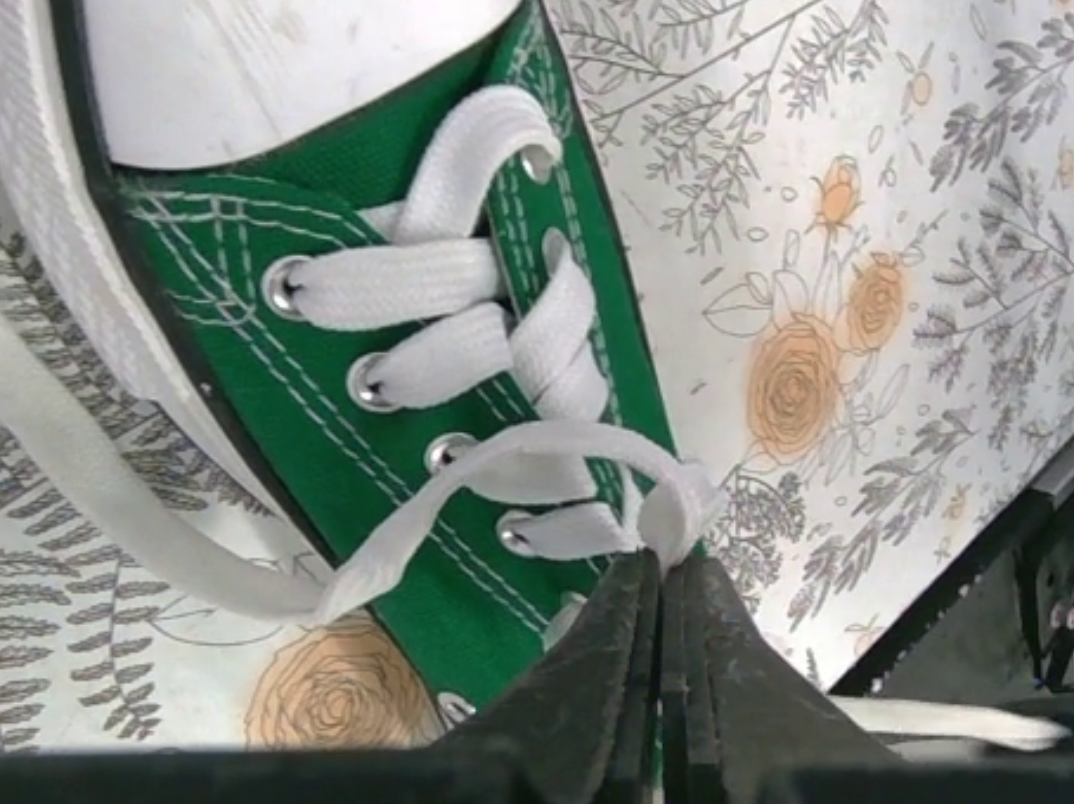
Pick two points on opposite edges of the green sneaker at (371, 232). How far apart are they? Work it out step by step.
True size ≈ 8.8 cm
Endpoints: (88, 332), (592, 155)
Size in the image = √((592 - 88)² + (332 - 155)²) = 534 px
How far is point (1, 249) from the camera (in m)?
0.151
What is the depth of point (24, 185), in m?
0.133
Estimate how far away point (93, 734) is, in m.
0.175
